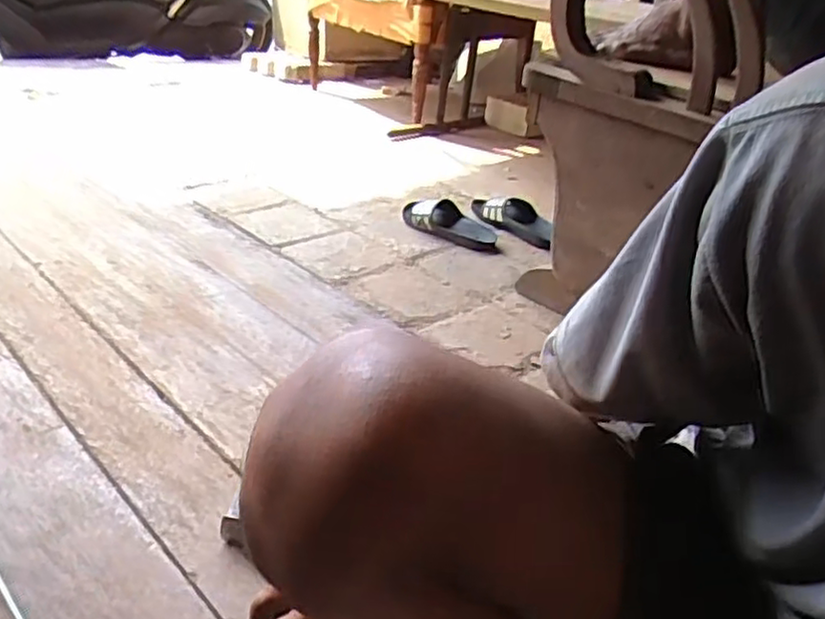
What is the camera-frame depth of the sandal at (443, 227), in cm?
158.7
